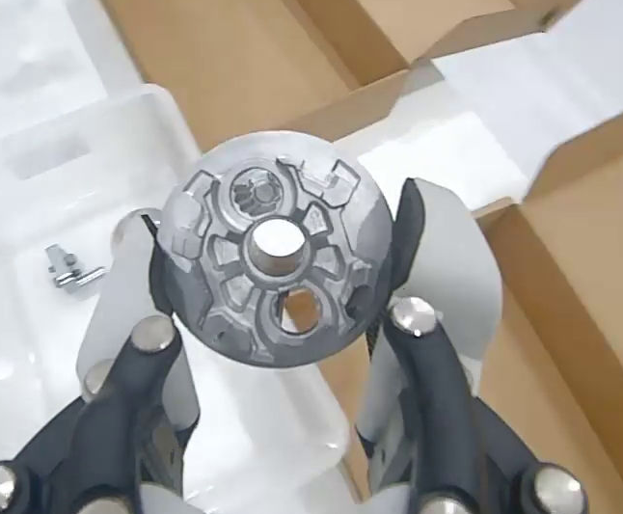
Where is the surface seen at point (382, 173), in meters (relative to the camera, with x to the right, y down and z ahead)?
(0.068, -0.071, 0.434)

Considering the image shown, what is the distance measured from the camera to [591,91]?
1.191 metres

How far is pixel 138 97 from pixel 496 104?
104.8cm

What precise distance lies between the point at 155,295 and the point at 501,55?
52.99 inches

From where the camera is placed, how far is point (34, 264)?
38.4 cm

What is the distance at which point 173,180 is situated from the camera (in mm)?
415

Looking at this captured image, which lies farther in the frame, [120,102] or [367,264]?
[120,102]

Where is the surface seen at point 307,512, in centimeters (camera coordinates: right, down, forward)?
(-0.2, 18.1, 34.8)

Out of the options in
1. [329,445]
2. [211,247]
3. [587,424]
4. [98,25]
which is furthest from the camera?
[98,25]

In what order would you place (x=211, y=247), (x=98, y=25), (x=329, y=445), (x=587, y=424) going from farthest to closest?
(x=98, y=25) → (x=587, y=424) → (x=329, y=445) → (x=211, y=247)

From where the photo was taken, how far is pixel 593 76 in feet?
3.958

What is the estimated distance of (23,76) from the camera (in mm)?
436

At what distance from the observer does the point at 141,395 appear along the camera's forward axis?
0.079 metres

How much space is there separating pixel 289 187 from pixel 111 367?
5.3 cm

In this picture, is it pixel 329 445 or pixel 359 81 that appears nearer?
pixel 329 445

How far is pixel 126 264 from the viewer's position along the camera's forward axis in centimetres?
10.6

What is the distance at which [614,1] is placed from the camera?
1.294m

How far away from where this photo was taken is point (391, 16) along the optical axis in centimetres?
42.9

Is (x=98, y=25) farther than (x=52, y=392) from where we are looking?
Yes

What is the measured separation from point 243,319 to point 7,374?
1.108 ft

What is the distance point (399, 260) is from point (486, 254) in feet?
0.059

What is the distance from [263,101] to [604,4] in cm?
138.3

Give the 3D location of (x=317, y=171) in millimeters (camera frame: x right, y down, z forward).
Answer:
(2, -19, 111)
